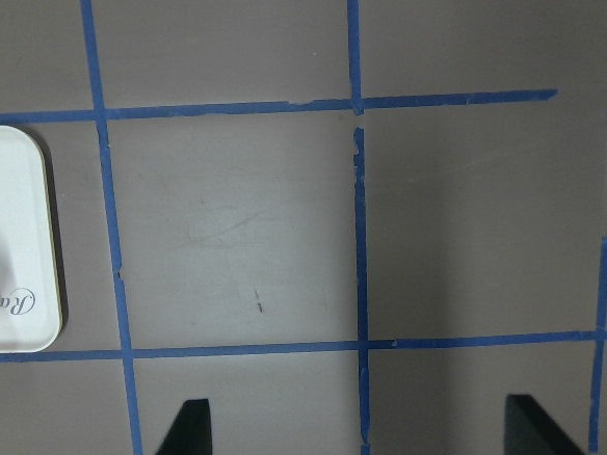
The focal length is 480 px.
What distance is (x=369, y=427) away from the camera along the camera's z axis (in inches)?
19.88

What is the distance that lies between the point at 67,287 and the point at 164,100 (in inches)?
8.29

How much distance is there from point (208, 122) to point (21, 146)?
0.582ft

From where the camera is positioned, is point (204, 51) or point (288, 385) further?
point (288, 385)

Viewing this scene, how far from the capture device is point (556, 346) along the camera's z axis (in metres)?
0.484

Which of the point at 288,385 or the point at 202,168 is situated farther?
the point at 288,385

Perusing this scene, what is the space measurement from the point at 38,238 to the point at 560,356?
0.536 meters

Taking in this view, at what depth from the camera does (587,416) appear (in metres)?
0.496

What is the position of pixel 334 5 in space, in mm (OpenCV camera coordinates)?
(28, -199, 435)

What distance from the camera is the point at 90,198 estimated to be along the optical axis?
47.1cm

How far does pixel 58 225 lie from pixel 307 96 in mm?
271

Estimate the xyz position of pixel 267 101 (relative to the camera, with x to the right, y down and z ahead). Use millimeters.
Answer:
(-33, -117, 451)

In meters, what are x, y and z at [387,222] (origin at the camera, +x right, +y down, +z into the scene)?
(0.082, -0.005, 0.467)

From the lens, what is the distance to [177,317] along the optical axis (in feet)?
1.608

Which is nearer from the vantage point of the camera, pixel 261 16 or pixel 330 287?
pixel 261 16

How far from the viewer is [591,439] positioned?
50.1 cm

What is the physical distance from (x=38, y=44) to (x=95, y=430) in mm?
389

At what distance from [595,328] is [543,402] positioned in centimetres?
9.4

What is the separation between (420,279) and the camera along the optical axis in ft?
1.562

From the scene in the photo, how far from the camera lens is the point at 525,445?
12.8cm

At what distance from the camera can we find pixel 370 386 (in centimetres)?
49.7
